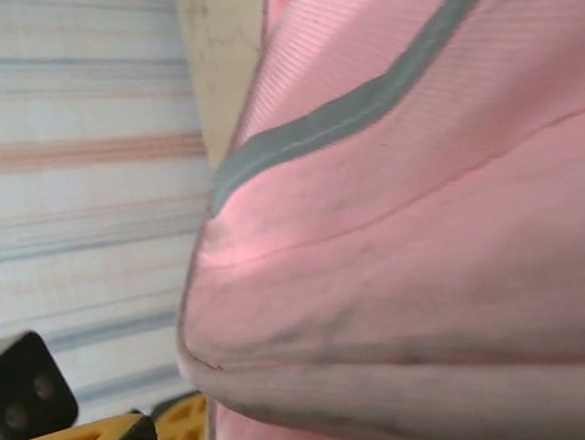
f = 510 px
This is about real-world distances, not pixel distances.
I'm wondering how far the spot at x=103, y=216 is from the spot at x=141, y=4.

~29.3 centimeters

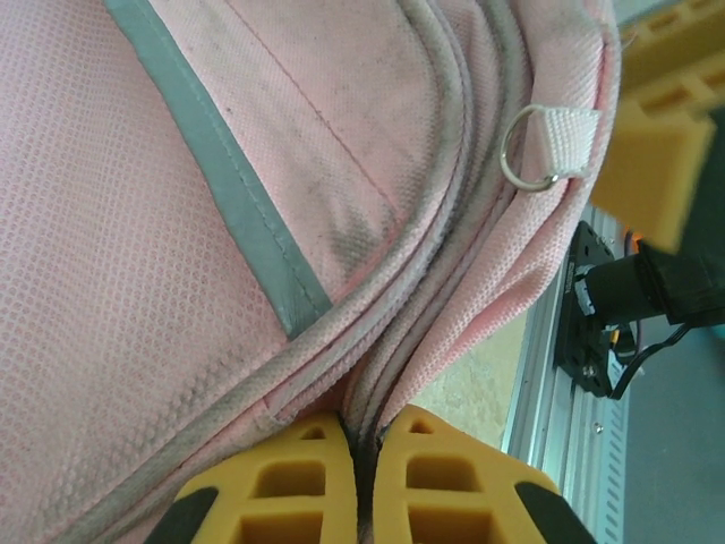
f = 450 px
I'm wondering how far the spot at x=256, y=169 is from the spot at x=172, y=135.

~2.5 centimeters

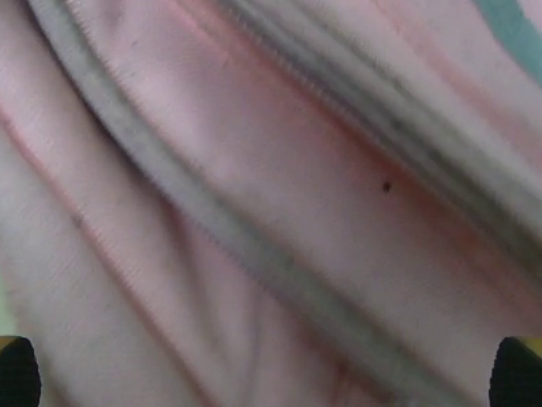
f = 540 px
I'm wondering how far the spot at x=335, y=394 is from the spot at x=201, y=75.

~9.5 centimeters

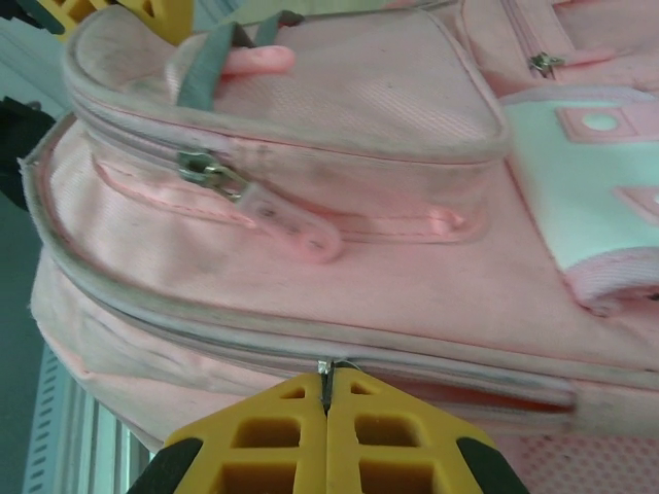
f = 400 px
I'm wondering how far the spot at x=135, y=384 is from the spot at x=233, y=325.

~4.8 centimeters

